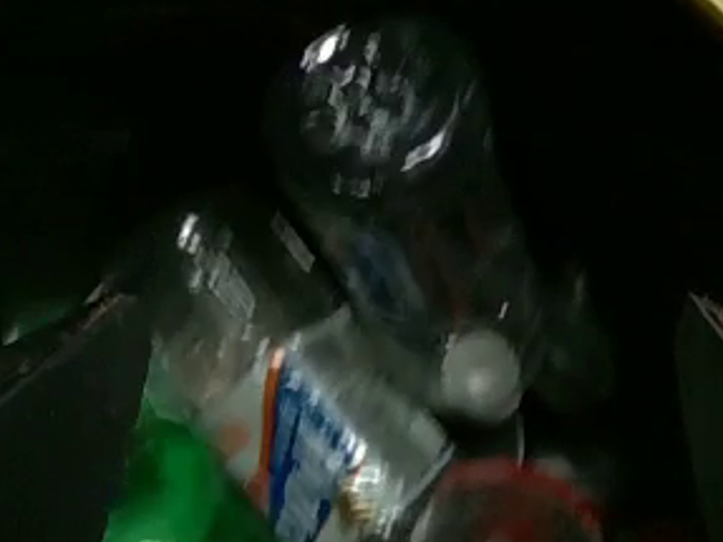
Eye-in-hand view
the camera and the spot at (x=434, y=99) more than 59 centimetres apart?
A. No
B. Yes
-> A.
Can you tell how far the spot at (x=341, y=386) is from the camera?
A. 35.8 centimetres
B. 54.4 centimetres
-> A.
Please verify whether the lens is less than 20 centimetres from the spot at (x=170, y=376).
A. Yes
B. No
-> B.
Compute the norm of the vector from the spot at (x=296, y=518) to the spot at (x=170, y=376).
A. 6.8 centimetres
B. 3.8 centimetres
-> A.
